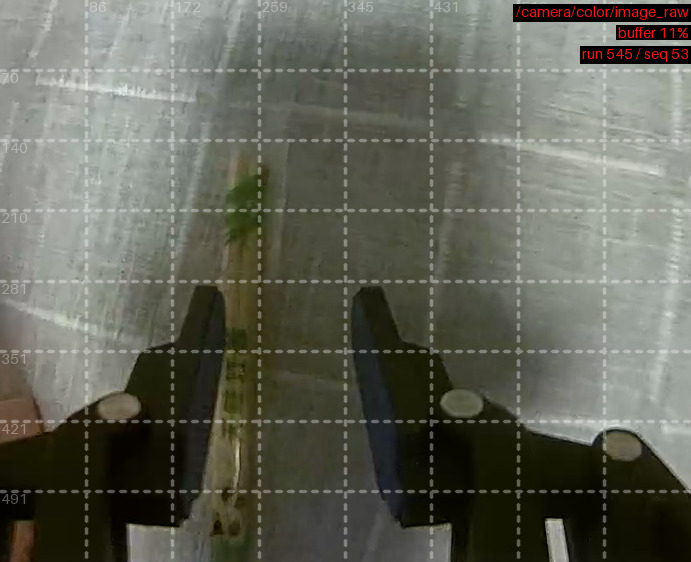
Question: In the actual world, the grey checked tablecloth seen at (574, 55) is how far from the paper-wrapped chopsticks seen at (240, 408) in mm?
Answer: 136 millimeters.

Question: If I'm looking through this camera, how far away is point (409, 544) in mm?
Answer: 140 millimeters.

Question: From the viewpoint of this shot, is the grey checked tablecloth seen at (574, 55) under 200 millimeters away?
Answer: Yes.

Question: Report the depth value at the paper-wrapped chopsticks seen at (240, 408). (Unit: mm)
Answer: 140 millimeters.

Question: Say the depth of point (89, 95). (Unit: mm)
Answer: 146 millimeters.

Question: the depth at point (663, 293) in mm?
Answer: 137 millimeters.

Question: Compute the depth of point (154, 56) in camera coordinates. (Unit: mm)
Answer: 145 millimeters.

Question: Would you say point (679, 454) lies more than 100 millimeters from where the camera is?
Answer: Yes.

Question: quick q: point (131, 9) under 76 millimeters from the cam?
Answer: No.

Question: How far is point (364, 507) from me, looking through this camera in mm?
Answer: 140 millimeters.

